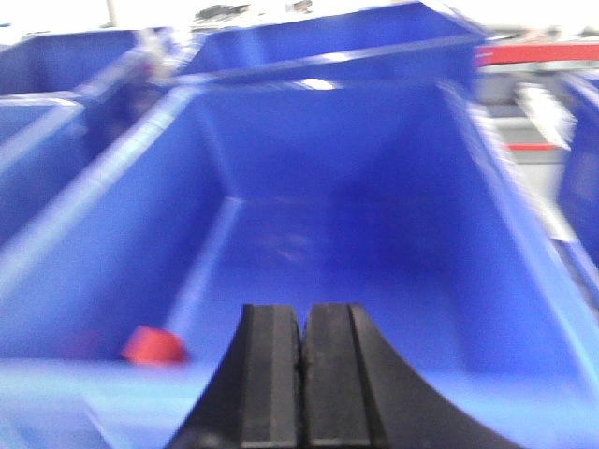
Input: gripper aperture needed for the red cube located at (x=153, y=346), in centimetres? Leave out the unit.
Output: 3.3
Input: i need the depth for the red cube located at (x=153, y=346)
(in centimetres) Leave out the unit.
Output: 41.9
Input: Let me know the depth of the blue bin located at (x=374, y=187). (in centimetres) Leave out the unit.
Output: 66.3
